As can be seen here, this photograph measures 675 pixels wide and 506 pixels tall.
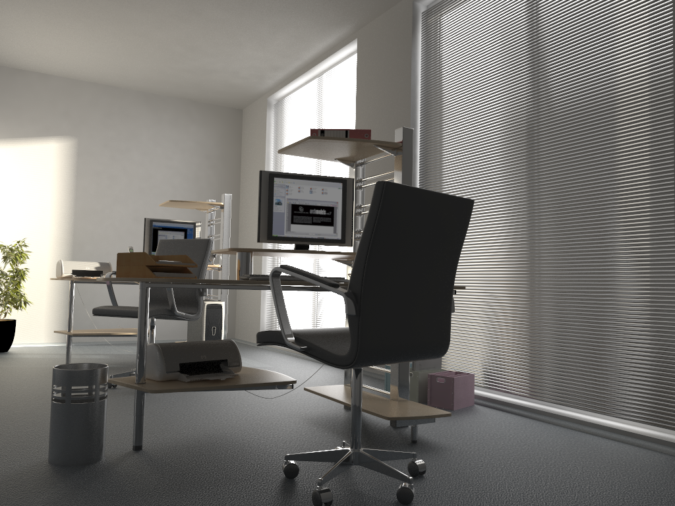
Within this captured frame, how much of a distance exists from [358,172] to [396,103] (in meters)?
1.39

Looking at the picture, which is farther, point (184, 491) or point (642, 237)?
point (642, 237)

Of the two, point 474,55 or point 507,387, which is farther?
point 474,55

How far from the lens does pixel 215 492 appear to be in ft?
6.57

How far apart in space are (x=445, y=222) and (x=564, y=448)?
1.36m

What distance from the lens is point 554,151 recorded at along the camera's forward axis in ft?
11.0

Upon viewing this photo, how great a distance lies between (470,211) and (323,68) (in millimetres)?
4234

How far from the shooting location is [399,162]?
122 inches

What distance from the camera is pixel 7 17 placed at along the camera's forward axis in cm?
509

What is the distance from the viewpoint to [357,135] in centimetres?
308

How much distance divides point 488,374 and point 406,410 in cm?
114

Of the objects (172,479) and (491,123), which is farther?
(491,123)

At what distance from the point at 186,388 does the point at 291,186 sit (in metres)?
1.18

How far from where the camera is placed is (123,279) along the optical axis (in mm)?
2455

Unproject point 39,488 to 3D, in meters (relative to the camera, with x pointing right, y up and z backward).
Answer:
(-1.02, -0.81, -2.00)

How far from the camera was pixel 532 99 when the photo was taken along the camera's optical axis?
3.51m

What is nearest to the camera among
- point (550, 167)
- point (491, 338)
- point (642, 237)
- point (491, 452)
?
point (491, 452)

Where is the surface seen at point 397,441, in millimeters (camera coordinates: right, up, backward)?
(281, -880, -2723)

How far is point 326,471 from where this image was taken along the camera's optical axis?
2.26m

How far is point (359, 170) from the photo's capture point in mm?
3486

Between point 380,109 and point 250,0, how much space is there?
1351mm

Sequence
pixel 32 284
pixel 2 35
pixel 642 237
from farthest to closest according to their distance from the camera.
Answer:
pixel 32 284 > pixel 2 35 > pixel 642 237

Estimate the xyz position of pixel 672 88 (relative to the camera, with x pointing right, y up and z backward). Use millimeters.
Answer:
(1594, 782, -2780)
